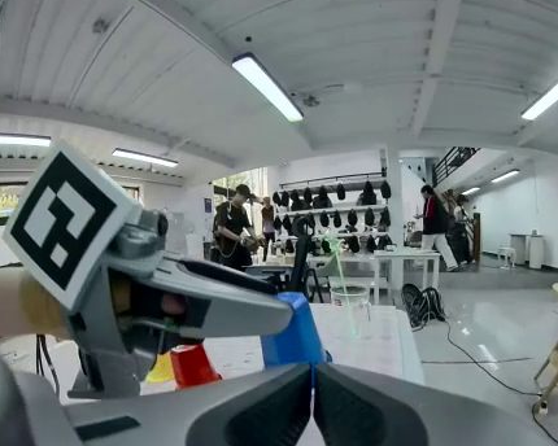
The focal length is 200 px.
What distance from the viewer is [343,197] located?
3.016 metres

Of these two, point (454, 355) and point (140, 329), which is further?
point (454, 355)

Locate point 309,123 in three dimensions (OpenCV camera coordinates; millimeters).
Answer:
(468, -1695, 3247)

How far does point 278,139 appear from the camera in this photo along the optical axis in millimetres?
3682

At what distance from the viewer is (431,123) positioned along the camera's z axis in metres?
2.715

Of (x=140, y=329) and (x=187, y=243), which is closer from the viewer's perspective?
(x=140, y=329)

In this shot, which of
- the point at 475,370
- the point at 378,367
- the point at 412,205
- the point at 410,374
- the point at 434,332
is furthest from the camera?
the point at 412,205

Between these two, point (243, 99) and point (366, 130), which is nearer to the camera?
point (243, 99)

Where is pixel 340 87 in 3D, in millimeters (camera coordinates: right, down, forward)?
(632, -1575, 2037)

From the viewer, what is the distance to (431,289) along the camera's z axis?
1.631 meters

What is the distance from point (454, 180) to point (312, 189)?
4.219 meters

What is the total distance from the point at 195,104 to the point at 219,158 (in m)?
1.725

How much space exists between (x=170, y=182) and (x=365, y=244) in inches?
182.30

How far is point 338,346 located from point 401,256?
2145 millimetres

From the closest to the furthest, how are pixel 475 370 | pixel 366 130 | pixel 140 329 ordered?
1. pixel 140 329
2. pixel 475 370
3. pixel 366 130

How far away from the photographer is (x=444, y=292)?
2.391 m

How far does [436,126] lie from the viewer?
274.2cm

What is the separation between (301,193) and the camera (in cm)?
343.0

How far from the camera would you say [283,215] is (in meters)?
3.482

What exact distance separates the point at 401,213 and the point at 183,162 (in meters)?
4.453

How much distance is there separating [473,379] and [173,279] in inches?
71.60

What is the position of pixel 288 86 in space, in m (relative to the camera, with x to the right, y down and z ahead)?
(0.071, -1.731, 2.339)

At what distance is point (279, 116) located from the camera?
295.3cm
